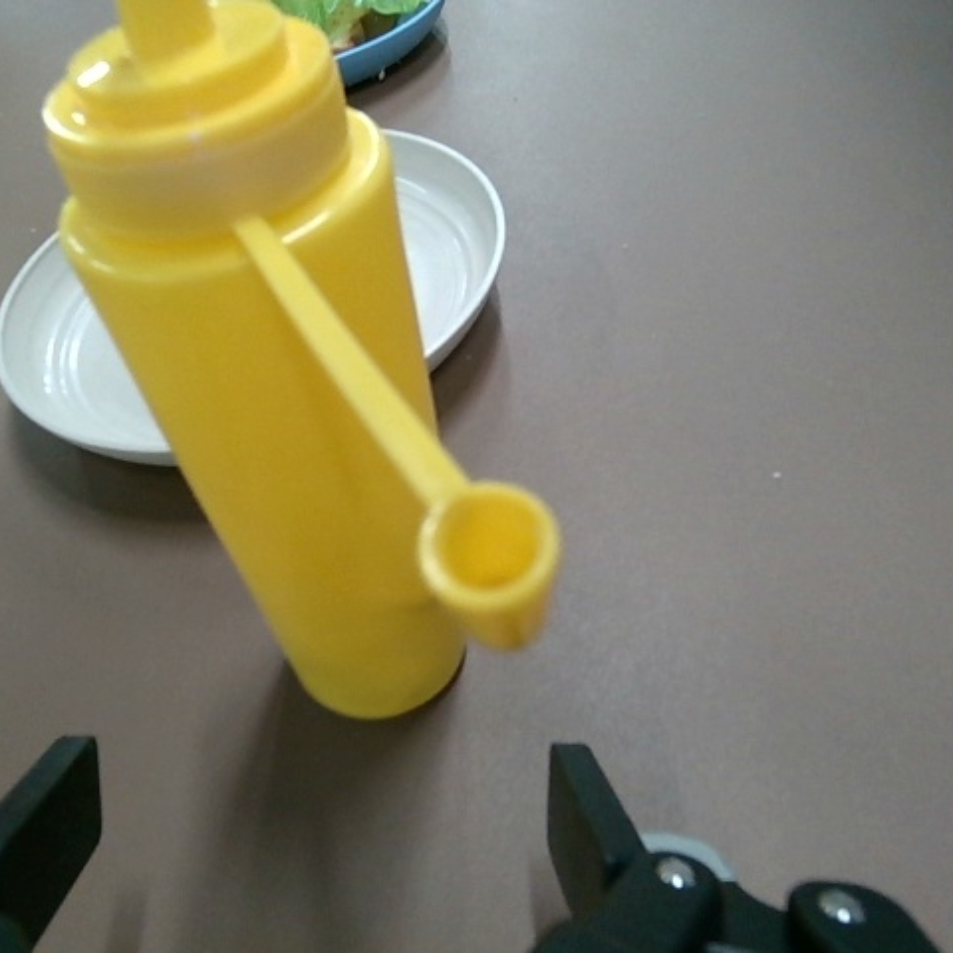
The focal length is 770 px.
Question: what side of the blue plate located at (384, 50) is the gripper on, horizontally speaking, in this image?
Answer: left

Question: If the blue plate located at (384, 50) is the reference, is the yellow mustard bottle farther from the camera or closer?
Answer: closer

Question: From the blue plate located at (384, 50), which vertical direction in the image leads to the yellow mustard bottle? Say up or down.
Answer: down

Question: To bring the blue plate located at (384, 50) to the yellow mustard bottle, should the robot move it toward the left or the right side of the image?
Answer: left

